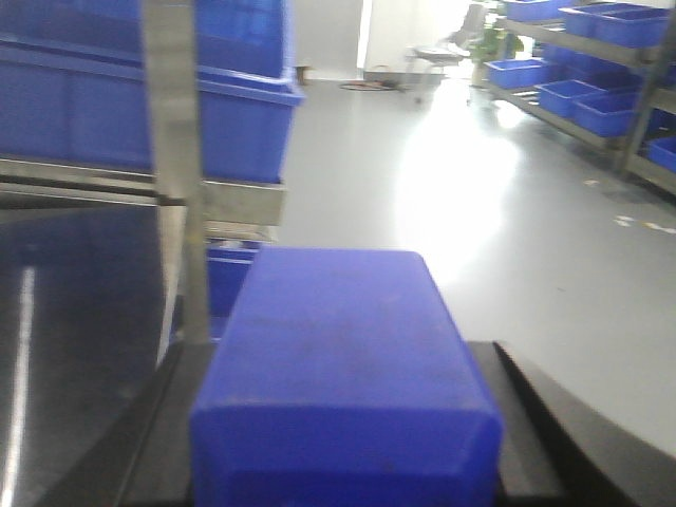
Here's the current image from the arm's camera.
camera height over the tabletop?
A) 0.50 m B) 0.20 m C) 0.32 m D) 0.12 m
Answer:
C
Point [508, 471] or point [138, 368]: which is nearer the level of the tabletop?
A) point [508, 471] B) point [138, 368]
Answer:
B
